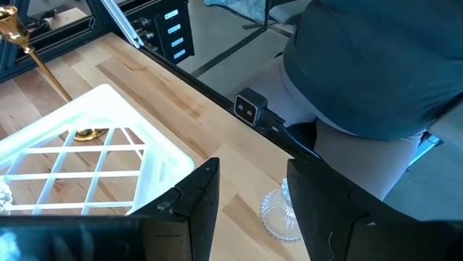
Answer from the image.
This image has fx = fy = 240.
Query: What forward advance puts the fingertips level with the short brass holder at <13, 30> in m? No need to be exact. Just the number.
Result: 0.18
Query: Please tell me how far I should go up or down in the tool frame to center on the short brass holder at <13, 30>. Use m. No need to be exact.
Result: 0.07 up
Query: I'm aiming for the short brass holder at <13, 30>: left or right from here?
Result: left
